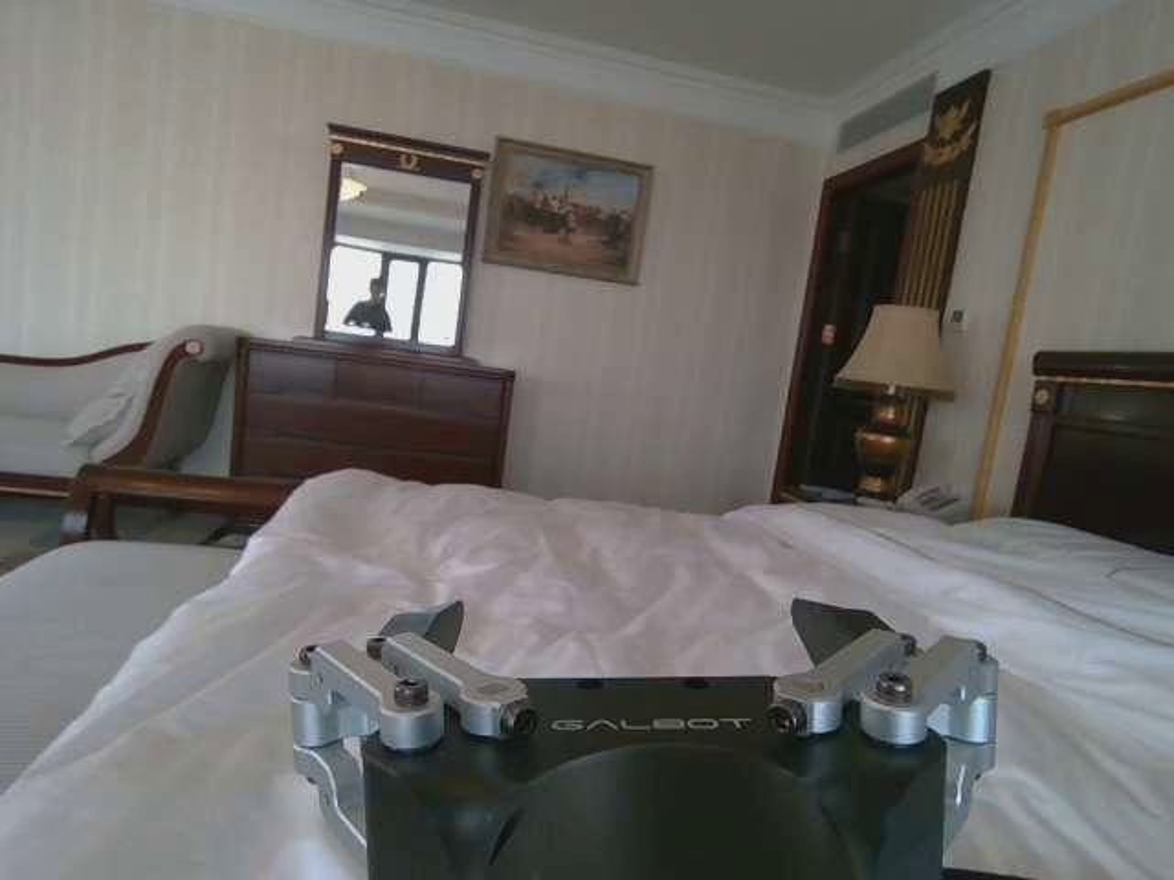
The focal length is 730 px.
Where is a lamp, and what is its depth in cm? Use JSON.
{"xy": [899, 362], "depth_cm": 256.4}
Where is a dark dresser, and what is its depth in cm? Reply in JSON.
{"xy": [323, 407], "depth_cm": 304.7}
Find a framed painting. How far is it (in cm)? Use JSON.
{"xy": [569, 211], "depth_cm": 359.8}
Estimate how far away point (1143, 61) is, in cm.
210.9
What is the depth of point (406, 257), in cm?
344.6
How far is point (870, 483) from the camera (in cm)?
275.9
